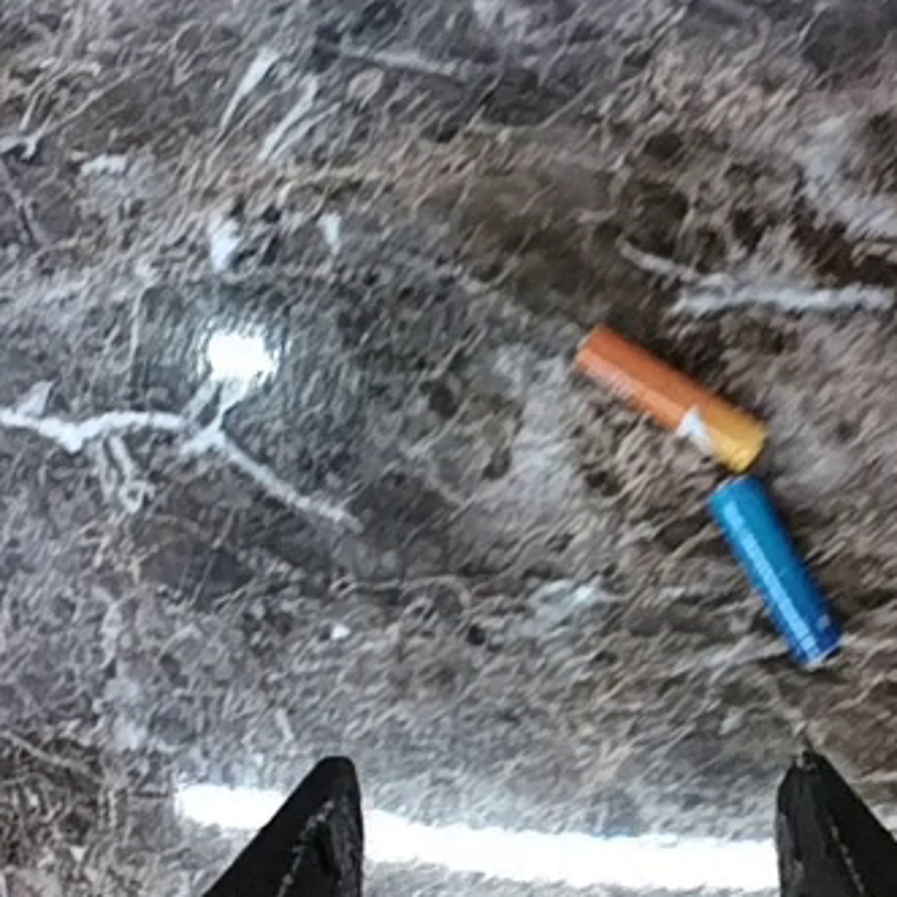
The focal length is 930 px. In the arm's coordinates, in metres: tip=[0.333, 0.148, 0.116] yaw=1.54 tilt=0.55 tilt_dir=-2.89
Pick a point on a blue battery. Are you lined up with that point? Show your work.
Blue battery: at (743, 510)
Going straight down, the gripper lands at: (650, 604)
Error right in the image ≈ 0.019 m
Error up in the image ≈ 0.022 m
Image right, in the arm's axes = (cos(yaw), sin(yaw)) = (cos(1.54), sin(1.54)) = (0.031, 1.000)
Image up, in the arm's axes = (-sin(yaw), cos(yaw)) = (-1.000, 0.031)
Move = error right × image right + error up × image up = 0.019 × (0.031, 1.000) + 0.022 × (-1.000, 0.031) = (-0.021, 0.020) m
Goal = tip + move = (0.333, 0.148) + (-0.021, 0.020) = (0.312, 0.168) m
Length of the move = √((-0.021)² + 0.020²) = 0.029 m
Lined up (within 0.02 m)? 0.029 ≥ 0.02, so no
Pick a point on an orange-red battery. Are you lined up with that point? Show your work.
Orange-red battery: at (630, 369)
Going straight down, the gripper lands at: (650, 604)
Error right in the image ≈ -0.004 m
Error up in the image ≈ 0.051 m
Image right, in the arm's axes = (cos(yaw), sin(yaw)) = (cos(1.54), sin(1.54)) = (0.031, 1.000)
Image up, in the arm's axes = (-sin(yaw), cos(yaw)) = (-1.000, 0.031)
Move = error right × image right + error up × image up = -0.004 × (0.031, 1.000) + 0.051 × (-1.000, 0.031) = (-0.051, -0.002) m
Goal = tip + move = (0.333, 0.148) + (-0.051, -0.002) = (0.282, 0.146) m
Length of the move = √((-0.051)² + (-0.002)²) = 0.051 m
Lined up (within 0.02 m)? 0.051 ≥ 0.02, so no
